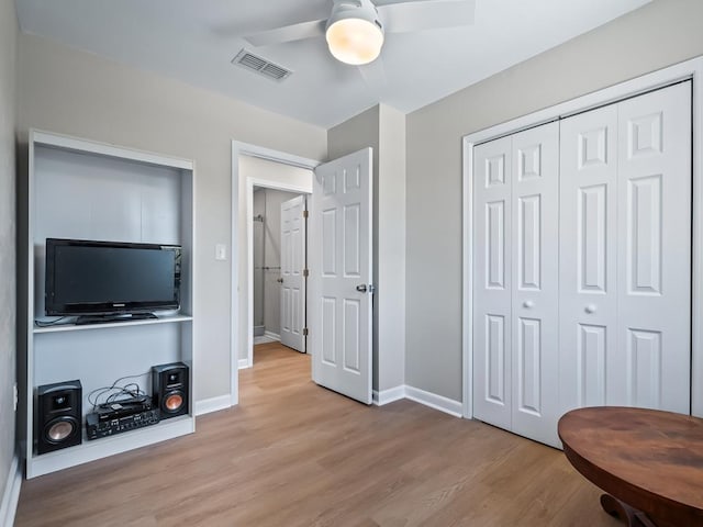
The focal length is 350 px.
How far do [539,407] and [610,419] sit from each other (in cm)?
92

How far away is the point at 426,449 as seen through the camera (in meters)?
2.22

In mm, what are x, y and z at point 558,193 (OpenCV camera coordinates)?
(1291, -435, 2195)

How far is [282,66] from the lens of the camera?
8.06ft

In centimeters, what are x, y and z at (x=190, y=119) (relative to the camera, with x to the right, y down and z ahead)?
(-124, -112, 272)

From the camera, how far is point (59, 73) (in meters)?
2.21

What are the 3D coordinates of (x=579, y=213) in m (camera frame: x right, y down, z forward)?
(1.36, -0.30, 2.11)

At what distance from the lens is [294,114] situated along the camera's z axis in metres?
3.23

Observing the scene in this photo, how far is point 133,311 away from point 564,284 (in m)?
2.73

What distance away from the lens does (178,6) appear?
189 cm

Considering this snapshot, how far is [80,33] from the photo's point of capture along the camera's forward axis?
2115 millimetres

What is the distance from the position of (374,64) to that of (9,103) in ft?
6.28

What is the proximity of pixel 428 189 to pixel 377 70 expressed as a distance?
1.18 meters

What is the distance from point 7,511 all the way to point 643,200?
3342mm

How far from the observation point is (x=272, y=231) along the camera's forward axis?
5.64 metres

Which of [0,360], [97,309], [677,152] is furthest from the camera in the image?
[97,309]

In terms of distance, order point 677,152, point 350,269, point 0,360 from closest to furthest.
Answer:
point 0,360
point 677,152
point 350,269

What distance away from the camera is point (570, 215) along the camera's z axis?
2.14 meters

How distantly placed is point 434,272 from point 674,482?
2022 millimetres

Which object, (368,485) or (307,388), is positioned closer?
(368,485)

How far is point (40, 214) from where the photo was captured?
85.1 inches

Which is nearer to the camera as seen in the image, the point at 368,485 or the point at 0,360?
the point at 0,360

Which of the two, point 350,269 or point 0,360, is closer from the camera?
point 0,360
